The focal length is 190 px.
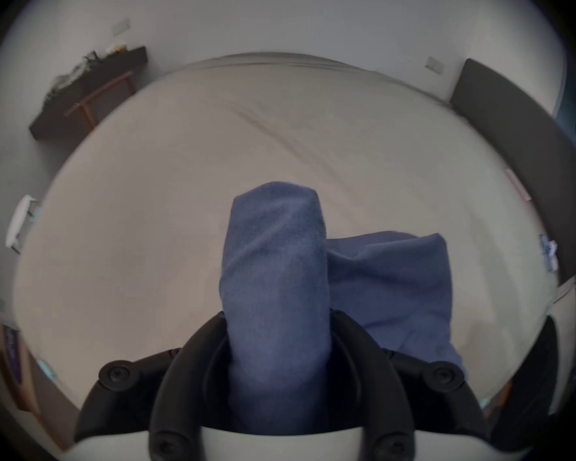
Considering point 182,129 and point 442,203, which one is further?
point 182,129

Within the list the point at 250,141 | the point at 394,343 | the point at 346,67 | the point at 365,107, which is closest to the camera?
the point at 394,343

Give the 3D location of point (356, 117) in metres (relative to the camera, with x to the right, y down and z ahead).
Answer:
(0.154, -0.248, 0.344)

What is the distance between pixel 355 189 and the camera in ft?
0.74

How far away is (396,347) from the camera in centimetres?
13.5

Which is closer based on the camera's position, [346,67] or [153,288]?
[153,288]

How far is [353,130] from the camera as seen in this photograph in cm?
31.0

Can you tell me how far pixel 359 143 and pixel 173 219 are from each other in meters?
0.31

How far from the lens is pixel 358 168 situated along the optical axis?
0.25 meters

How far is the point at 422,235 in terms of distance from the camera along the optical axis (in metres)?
0.20

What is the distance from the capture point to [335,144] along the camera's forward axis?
27.5cm

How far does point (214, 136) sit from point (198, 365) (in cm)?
31.4

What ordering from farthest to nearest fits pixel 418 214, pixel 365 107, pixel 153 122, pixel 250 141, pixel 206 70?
pixel 206 70, pixel 365 107, pixel 153 122, pixel 250 141, pixel 418 214

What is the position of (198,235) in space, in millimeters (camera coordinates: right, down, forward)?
(-94, 6, 179)

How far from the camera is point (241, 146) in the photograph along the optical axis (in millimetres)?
256

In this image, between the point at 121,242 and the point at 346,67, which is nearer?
the point at 121,242

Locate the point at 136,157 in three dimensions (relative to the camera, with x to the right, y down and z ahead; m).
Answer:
(-0.270, -0.129, 0.240)

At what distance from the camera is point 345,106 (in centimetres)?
37.3

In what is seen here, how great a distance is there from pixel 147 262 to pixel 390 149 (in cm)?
40.9

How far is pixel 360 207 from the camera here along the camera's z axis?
0.21 meters

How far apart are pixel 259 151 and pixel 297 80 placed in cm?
42.4

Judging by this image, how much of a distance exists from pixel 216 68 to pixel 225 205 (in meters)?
0.81

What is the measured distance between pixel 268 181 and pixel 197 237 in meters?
0.11
